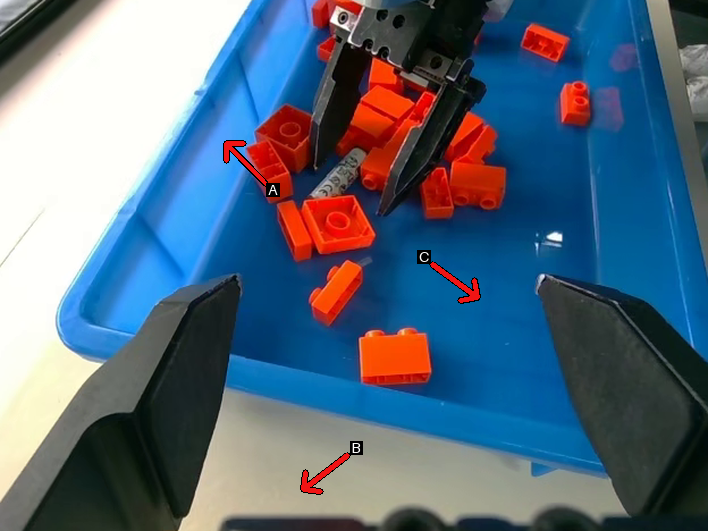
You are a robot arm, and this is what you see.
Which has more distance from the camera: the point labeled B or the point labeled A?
The point labeled A is the farther one.
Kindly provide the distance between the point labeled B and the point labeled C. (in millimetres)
112 mm
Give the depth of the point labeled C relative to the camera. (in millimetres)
Its depth is about 209 mm.
